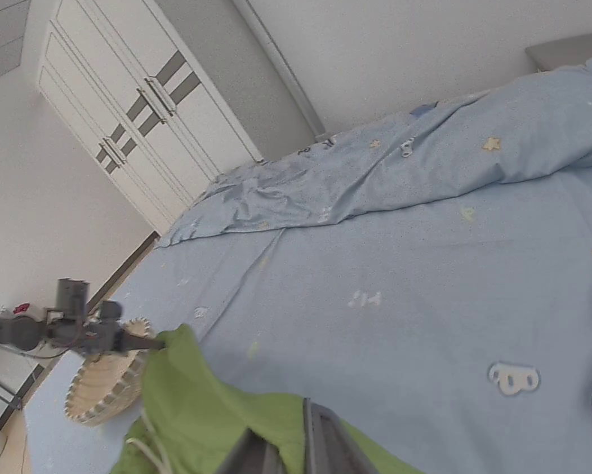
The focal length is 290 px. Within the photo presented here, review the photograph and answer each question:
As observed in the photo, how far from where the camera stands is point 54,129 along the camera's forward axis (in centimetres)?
247.8

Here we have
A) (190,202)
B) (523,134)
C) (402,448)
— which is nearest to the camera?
(402,448)

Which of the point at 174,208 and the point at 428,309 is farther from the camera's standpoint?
the point at 174,208

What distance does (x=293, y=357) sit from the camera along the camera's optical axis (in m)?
0.40

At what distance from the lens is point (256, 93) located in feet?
4.56

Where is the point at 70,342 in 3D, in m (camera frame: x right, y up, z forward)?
(-0.363, -0.166, 0.375)

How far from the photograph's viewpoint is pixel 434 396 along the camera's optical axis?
0.26 meters

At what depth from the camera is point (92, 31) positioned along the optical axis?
1.18 meters

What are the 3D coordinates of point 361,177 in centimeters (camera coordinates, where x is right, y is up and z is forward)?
(14.2, 13.1, 62.6)

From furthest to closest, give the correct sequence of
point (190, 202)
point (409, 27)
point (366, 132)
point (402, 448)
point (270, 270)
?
point (190, 202) → point (409, 27) → point (366, 132) → point (270, 270) → point (402, 448)

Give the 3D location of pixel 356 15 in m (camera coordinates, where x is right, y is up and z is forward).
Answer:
(0.291, 1.047, 1.182)

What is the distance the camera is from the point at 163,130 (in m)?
1.51

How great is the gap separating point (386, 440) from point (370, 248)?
1.051 ft

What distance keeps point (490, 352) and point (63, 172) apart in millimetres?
3619

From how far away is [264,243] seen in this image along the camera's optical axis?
2.424 feet

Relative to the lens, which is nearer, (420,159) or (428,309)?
(428,309)

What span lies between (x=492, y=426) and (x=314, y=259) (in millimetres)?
414

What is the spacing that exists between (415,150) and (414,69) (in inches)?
38.12

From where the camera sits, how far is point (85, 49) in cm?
128.6

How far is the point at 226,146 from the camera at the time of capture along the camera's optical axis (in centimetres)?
142.1

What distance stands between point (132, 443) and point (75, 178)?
328.3 centimetres

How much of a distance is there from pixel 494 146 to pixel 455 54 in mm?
1011
